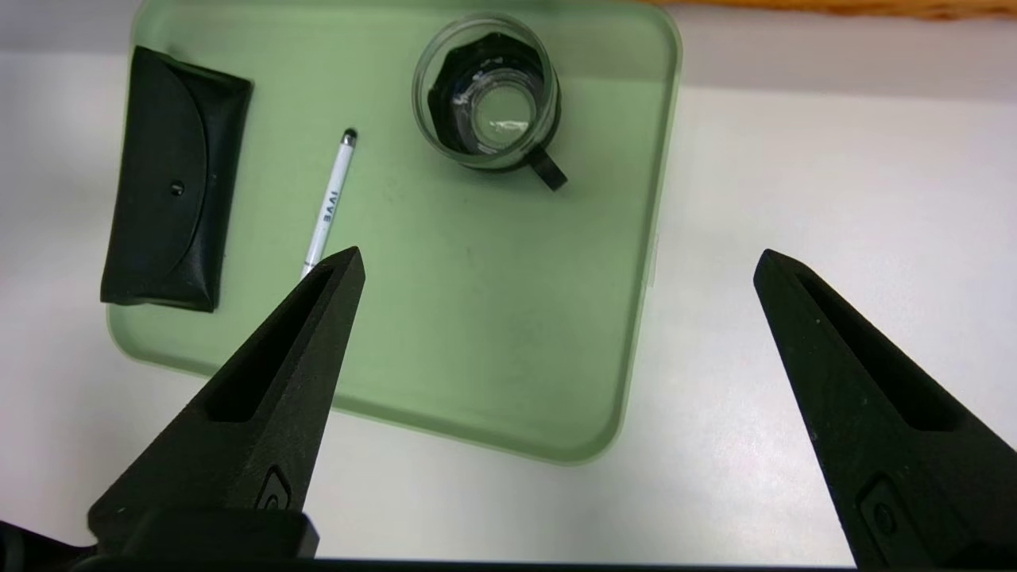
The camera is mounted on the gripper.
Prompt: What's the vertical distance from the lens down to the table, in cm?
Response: 31.0 cm.

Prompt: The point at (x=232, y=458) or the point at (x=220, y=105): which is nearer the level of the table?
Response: The point at (x=220, y=105).

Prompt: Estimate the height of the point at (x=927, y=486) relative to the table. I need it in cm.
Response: 23.7 cm.

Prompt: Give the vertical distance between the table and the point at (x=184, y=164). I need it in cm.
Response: 3.4 cm.

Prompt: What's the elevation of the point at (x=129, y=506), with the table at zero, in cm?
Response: 26.3 cm.

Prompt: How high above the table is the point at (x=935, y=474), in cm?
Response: 23.7 cm.

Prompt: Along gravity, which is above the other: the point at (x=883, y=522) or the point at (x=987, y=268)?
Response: The point at (x=883, y=522).

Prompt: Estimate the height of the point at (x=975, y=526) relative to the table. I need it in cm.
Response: 24.0 cm.

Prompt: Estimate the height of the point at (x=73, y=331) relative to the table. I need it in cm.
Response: 0.0 cm.

